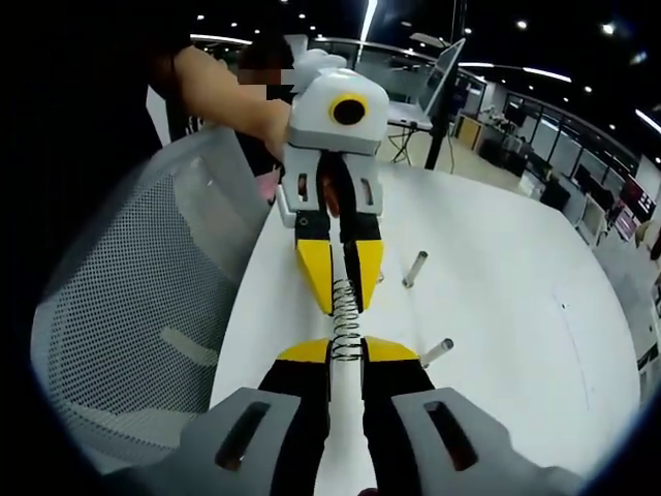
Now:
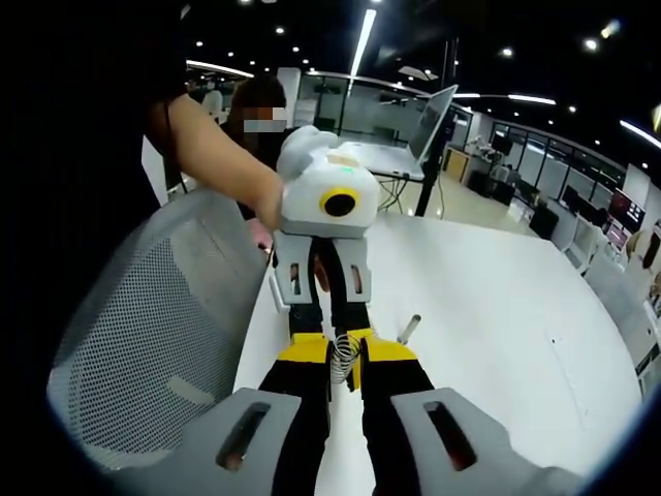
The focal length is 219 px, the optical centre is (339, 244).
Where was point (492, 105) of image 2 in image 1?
[506, 76]
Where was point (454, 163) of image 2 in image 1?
[467, 131]
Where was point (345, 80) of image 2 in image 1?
[354, 45]
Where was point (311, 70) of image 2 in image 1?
[319, 37]
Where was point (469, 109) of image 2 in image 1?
[482, 78]
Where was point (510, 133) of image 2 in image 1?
[524, 106]
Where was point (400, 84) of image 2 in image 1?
[411, 50]
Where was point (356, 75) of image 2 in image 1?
[366, 41]
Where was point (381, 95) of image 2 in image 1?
[392, 61]
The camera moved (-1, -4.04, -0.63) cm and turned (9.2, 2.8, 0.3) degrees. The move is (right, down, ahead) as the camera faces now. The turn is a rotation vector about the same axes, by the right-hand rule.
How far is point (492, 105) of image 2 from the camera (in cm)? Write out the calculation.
Match in image 1: (506, 76)
Lens distortion: too large to triangulate
Depth ≈ 388.7 cm
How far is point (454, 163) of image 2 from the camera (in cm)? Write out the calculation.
Match in image 1: (467, 131)
Lens distortion: too large to triangulate
Depth ≈ 455.1 cm
